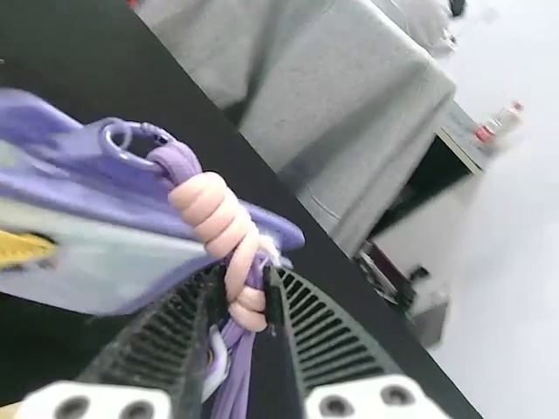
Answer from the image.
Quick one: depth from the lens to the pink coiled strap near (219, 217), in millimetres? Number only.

126

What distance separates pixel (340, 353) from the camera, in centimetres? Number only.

9.2

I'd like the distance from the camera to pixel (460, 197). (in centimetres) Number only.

169.7

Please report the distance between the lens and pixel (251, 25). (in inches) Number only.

26.8

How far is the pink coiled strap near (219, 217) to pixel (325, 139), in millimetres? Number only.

664

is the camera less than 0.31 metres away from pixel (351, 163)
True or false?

false

